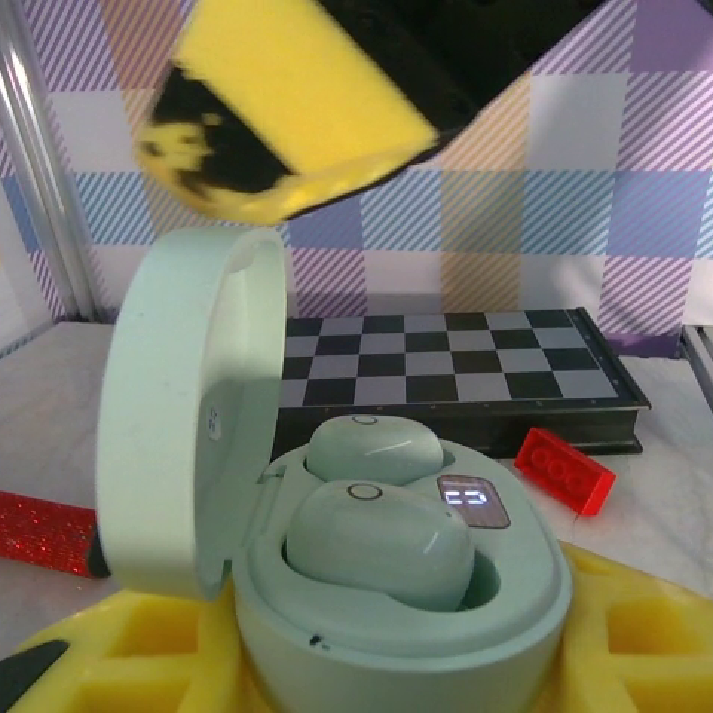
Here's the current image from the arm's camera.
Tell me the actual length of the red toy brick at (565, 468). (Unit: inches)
Best guess, 2.7 in.

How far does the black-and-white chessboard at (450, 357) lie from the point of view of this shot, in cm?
Estimated at 50.1 cm.

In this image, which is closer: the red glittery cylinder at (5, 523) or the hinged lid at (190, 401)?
Looks like the hinged lid.

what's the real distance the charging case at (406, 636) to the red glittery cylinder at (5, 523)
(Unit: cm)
roughly 39.2 cm

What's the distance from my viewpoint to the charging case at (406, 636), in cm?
It's about 5.2 cm away.

